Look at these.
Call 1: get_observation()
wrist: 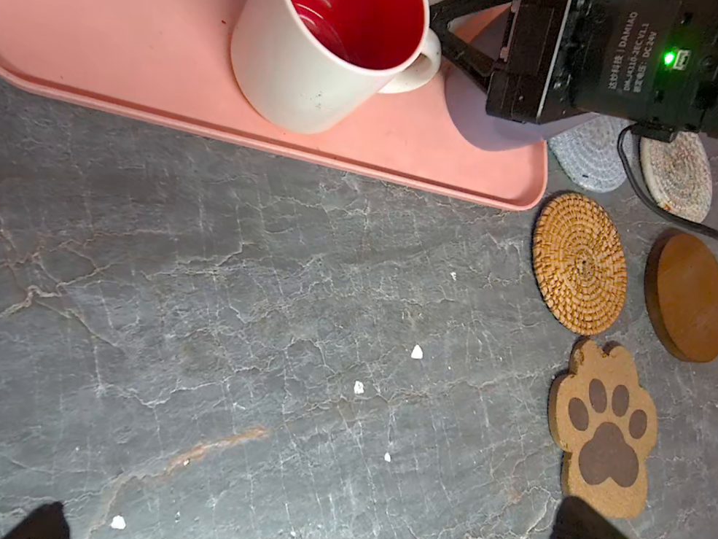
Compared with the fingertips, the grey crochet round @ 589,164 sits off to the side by 24.2 centimetres right.
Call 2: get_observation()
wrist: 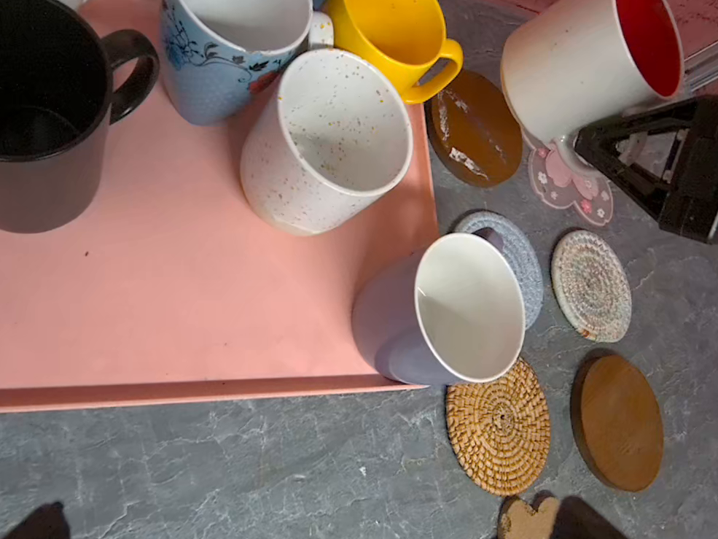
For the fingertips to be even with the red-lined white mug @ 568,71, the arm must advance 25.5 centimetres.
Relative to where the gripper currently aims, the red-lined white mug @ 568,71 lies 16.4 centimetres right and 4.2 centimetres up.
